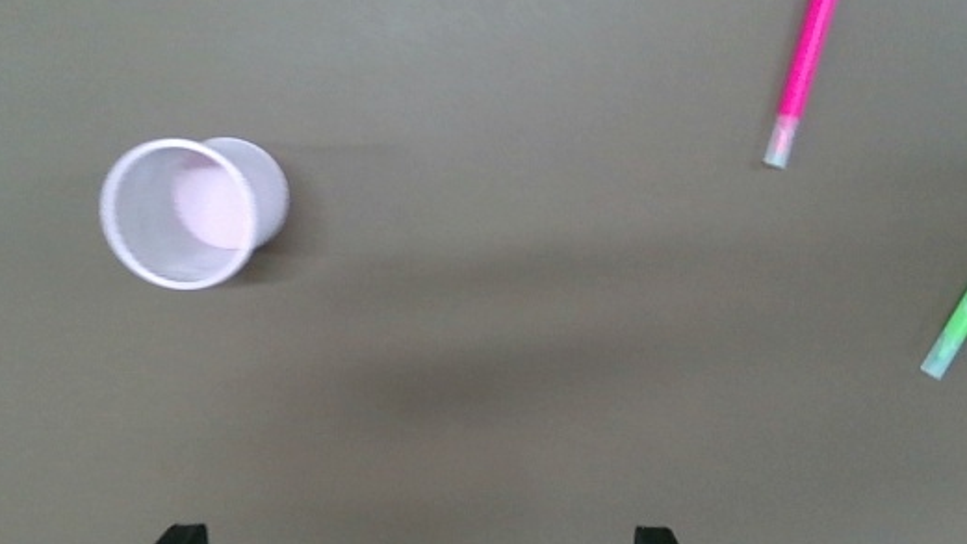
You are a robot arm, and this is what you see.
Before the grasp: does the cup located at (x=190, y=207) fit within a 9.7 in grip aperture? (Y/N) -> Y
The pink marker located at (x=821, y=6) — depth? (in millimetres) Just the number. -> 469
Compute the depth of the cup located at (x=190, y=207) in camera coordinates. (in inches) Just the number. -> 20
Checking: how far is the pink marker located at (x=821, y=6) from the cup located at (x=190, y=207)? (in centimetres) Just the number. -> 45
